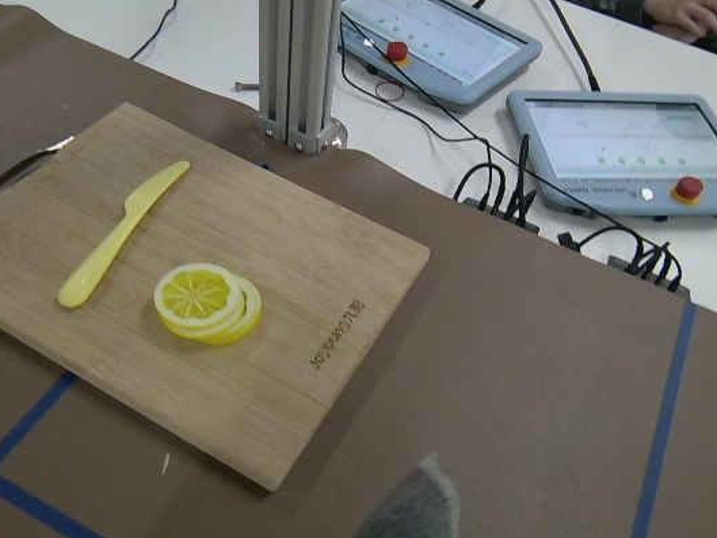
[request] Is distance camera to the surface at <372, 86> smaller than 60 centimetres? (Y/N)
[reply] N
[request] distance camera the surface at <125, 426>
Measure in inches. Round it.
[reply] 17 inches
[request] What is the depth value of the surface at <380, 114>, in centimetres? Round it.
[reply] 83 centimetres
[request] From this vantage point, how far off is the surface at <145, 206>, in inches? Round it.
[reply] 20 inches
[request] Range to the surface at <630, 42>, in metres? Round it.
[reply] 1.03 metres
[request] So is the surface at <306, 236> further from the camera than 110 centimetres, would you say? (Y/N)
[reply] N
